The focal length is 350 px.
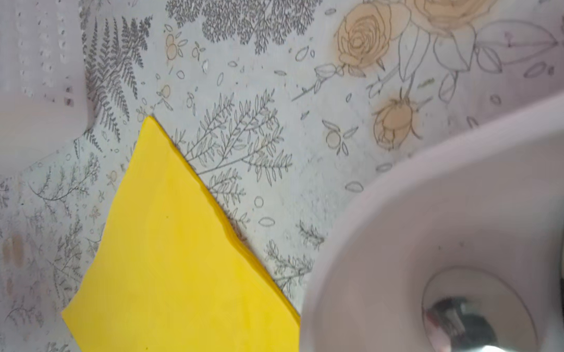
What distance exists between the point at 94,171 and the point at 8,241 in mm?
231

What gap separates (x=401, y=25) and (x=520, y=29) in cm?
4.4

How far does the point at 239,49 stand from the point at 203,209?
88mm

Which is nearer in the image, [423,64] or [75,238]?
[423,64]

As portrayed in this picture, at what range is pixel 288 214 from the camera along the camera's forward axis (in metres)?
0.179

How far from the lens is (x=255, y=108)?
196mm

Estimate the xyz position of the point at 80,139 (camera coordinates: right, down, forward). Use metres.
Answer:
(-0.171, -0.028, 0.333)

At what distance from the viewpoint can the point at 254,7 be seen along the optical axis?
0.649 ft

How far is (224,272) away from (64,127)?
0.180 meters

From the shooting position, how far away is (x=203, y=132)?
0.224 meters

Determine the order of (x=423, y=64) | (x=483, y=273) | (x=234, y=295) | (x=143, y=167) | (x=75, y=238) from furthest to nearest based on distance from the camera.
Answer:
(x=75, y=238), (x=143, y=167), (x=234, y=295), (x=423, y=64), (x=483, y=273)

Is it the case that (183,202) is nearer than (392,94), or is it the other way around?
(392,94)

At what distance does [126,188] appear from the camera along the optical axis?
276 mm

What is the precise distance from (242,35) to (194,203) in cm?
9.7

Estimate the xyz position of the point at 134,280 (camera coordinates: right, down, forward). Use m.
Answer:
(-0.105, 0.072, 0.267)

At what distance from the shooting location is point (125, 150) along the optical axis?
0.284 meters

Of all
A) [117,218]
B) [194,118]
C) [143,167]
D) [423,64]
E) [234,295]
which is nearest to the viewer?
[423,64]

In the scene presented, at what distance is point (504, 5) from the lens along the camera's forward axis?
0.384 ft

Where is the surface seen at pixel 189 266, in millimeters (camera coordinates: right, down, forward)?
(-56, 54, 227)

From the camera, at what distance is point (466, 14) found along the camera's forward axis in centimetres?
12.5

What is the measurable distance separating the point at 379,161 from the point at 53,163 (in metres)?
0.340

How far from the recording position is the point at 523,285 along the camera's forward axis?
10.7 centimetres
